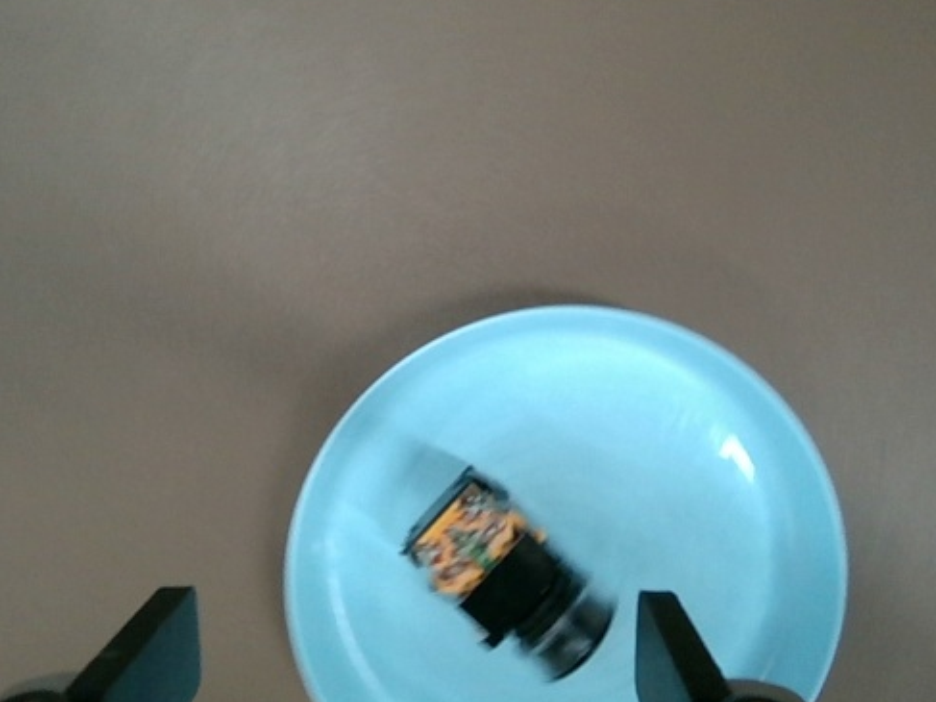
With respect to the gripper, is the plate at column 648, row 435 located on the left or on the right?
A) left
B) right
B)
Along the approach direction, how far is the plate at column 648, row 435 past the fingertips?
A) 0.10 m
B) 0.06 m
A)
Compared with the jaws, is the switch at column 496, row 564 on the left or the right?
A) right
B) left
A)
